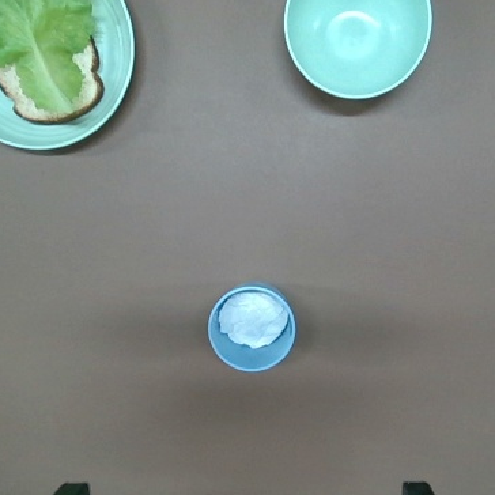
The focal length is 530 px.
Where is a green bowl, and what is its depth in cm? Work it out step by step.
Pixel: (356, 16)
Edge pixels: (284, 30), (430, 30)
Size in the image = 430 - 284 = 146 px
True size ≈ 13.4 cm
Depth = focal length × true size / size in the image = 530 × 13.4 / 146 = 48.6 cm
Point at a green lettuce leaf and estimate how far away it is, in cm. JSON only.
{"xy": [34, 22], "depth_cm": 48.8}
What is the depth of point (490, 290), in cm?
57.4
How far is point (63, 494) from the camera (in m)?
0.141
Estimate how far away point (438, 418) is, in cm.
60.0
